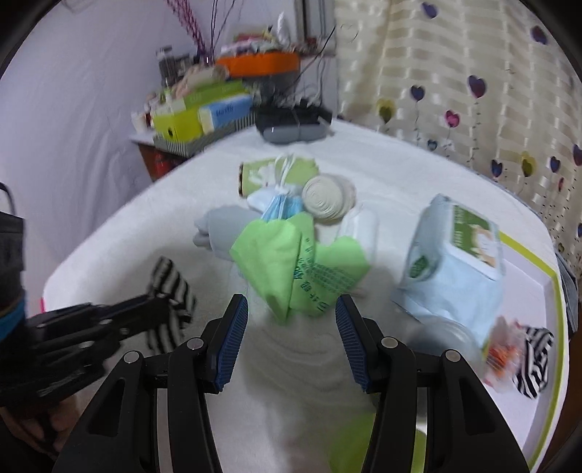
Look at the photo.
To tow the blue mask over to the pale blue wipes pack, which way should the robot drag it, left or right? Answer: right
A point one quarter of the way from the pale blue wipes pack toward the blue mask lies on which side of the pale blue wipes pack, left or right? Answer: left
